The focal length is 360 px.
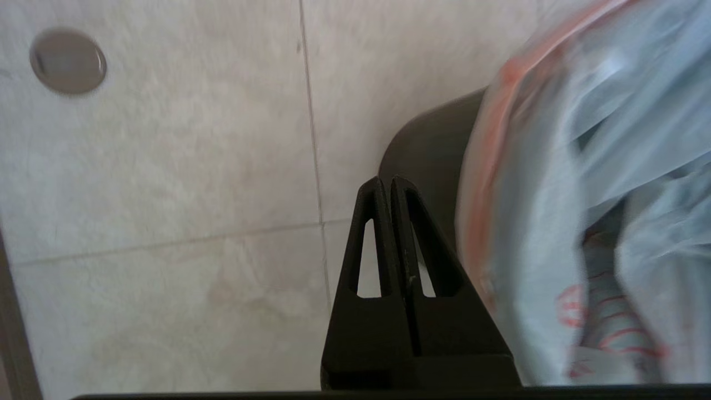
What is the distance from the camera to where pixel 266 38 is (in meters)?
0.385

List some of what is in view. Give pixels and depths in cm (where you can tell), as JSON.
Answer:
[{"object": "round floor drain cap", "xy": [68, 60], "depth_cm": 34.0}, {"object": "bin", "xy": [428, 145]}]

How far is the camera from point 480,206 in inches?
6.61

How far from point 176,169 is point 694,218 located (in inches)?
17.81

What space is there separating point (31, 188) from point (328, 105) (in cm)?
30.2

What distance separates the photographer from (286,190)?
1.342ft

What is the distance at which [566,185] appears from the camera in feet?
0.502

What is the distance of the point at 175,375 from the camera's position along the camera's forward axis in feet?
1.320

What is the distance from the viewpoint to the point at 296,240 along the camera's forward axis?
418 mm

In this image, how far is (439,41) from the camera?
0.434 metres

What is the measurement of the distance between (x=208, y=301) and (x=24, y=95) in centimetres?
26.2

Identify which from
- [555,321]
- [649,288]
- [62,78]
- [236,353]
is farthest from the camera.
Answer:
[236,353]

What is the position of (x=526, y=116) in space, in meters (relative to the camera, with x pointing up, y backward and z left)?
(0.038, -0.156, -0.075)

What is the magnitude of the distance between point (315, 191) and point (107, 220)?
215 mm

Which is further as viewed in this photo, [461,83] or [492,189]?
[461,83]

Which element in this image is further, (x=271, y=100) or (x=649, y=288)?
(x=271, y=100)

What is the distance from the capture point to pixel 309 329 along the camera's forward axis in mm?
436

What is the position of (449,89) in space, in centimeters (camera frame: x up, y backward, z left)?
(14.3, -44.5, -11.8)
